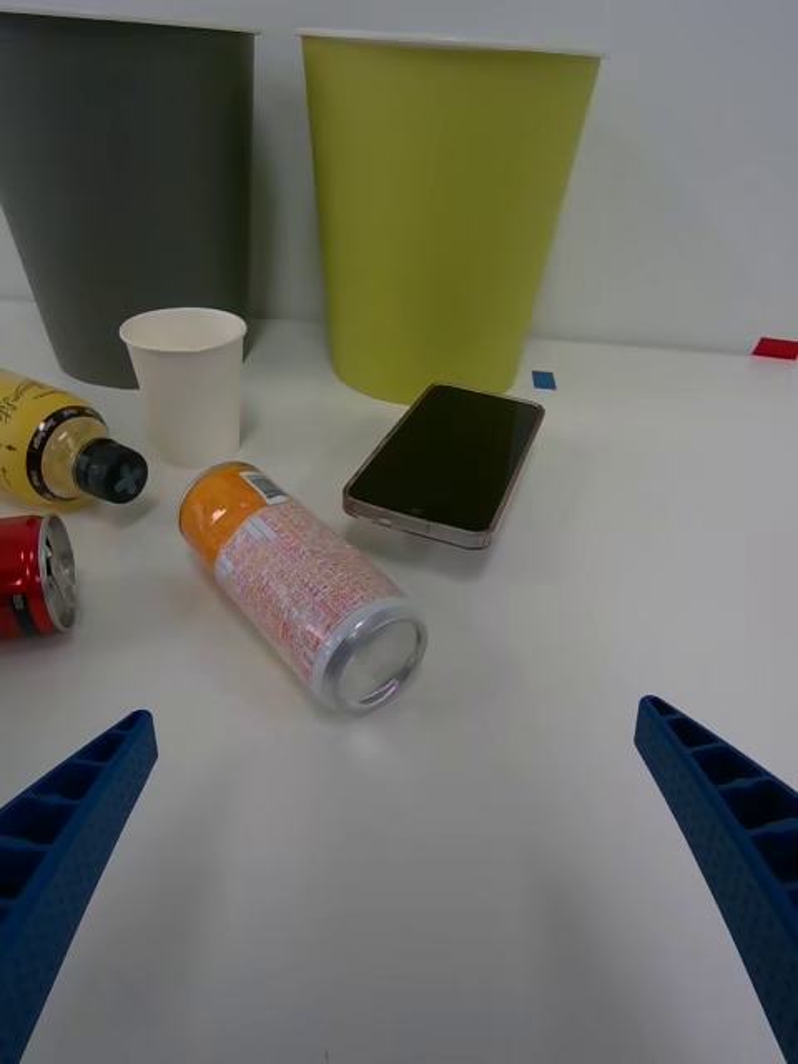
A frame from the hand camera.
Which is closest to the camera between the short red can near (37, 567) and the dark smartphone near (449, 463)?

The short red can is closer to the camera.

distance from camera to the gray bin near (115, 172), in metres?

The camera is 0.408 m from the gray bin near (115, 172).

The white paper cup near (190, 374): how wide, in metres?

roughly 0.058 m

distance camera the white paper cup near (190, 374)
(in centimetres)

Depth: 36.8 cm.

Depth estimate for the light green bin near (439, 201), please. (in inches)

Approximately 16.0 in.

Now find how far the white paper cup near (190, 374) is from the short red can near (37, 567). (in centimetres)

Roughly 14.8 cm.

